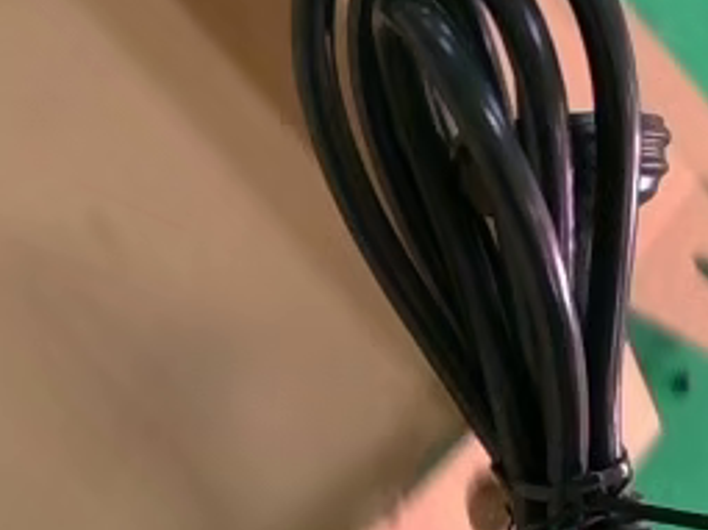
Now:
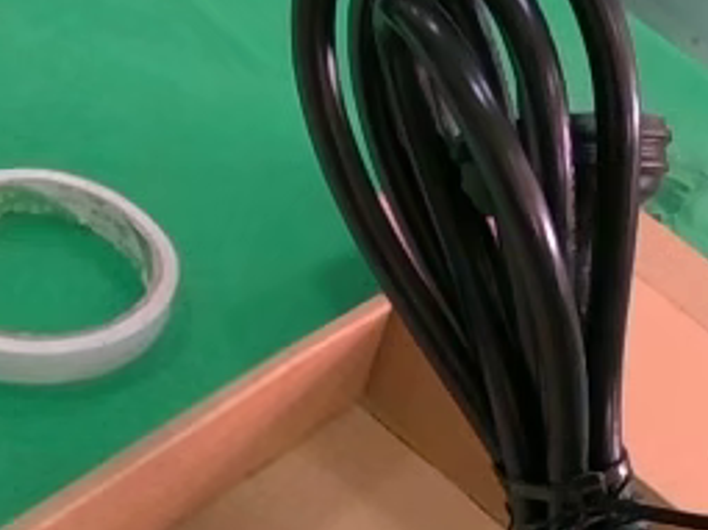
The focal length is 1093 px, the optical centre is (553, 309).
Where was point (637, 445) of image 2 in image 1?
out of view
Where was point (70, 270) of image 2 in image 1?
out of view
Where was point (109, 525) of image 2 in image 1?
out of view
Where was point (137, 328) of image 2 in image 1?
out of view
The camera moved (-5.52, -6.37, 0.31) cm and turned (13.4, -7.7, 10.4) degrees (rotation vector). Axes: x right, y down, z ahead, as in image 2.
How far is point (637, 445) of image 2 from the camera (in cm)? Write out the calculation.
Same point in image 1: out of view, so can't triangulate
Estimated depth ≈ 38.6 cm
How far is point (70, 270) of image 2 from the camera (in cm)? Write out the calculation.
Same point in image 1: out of view, so can't triangulate
Estimated depth ≈ 39.8 cm
